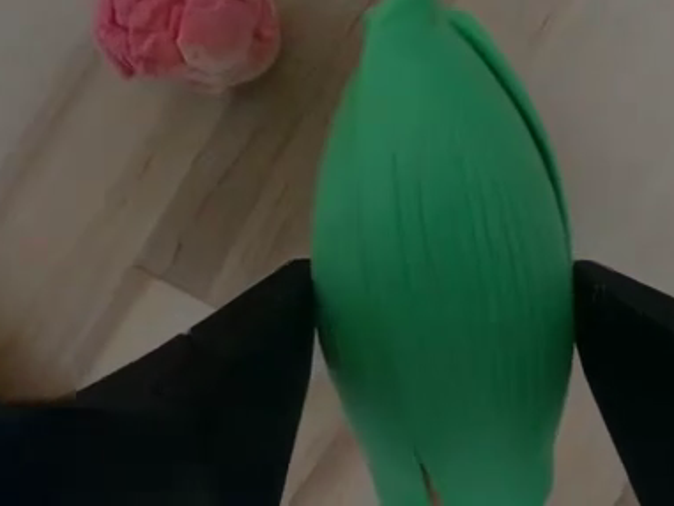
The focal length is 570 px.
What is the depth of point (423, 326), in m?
0.089
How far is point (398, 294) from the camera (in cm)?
8.8
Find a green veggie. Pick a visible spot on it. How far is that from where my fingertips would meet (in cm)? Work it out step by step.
Where the fingertips would meet: at (444, 293), depth ~ 11.0 cm
Green veggie: at (439, 243), depth ~ 8.7 cm
Forward = object depth - fingertip depth = 8.7 - 11.0 = -2.3 cm
Right of the fingertips ~ -0.3 cm
Down from the fingertips ~ -1.1 cm
Total distance = sqrt(forward**2 + right**2 + down**2) = sqrt((-2.3)**2 + (-0.3)**2 + (-1.1)**2) = 2.6 cm
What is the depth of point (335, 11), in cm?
11.4
